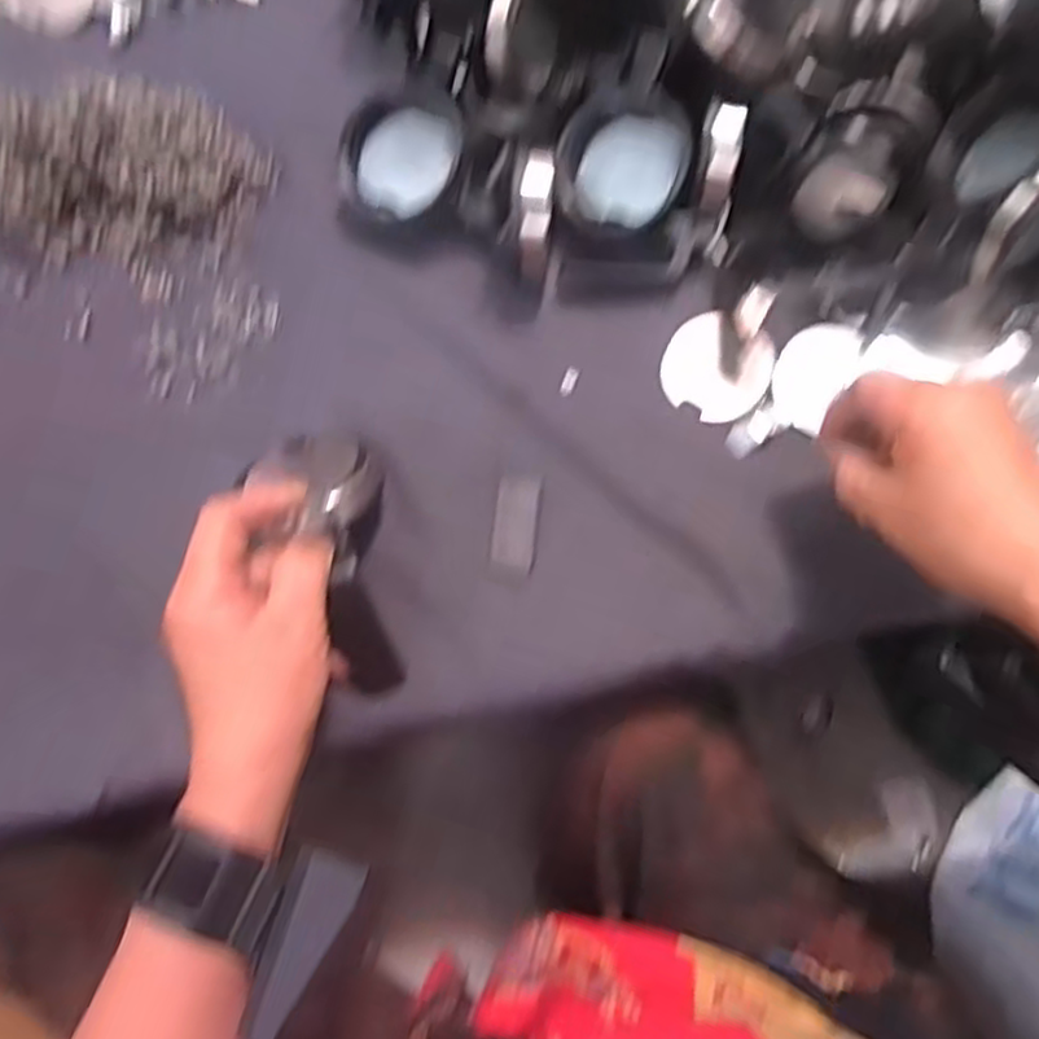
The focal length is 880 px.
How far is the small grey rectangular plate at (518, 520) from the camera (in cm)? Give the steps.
Edges: (521, 475), (510, 574)
Real size ~ 5.0 cm
Size in pixels = sqrt((521 - 510)**2 + (574 - 475)**2) = 100 px
Depth = focal length * real size / size in pixels = 880 * 5.0 / 100 = 44.0 cm
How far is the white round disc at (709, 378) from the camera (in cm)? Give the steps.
Edges: (666, 346), (765, 392)
Real size ~ 5.8 cm
Size in pixels = sqrt((765 - 666)**2 + (392 - 346)**2) = 109 px
Depth = focal length * real size / size in pixels = 880 * 5.8 / 109 = 46.8 cm
